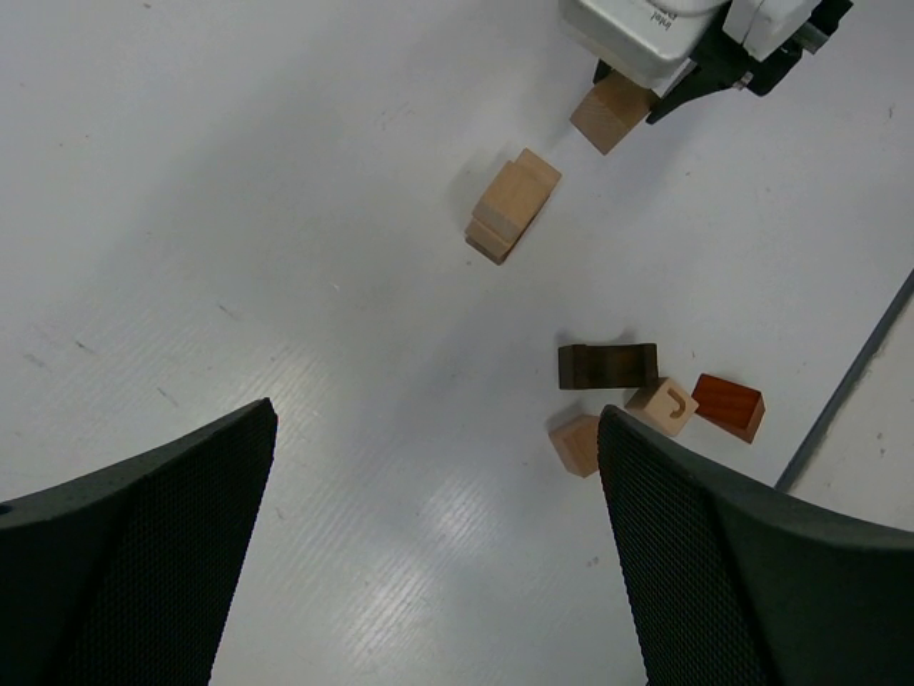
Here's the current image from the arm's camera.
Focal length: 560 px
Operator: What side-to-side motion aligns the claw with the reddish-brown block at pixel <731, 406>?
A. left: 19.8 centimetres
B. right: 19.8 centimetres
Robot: B.
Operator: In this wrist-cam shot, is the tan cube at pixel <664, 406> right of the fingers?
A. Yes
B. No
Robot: A.
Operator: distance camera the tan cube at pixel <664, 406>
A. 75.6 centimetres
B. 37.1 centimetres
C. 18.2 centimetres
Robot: B.
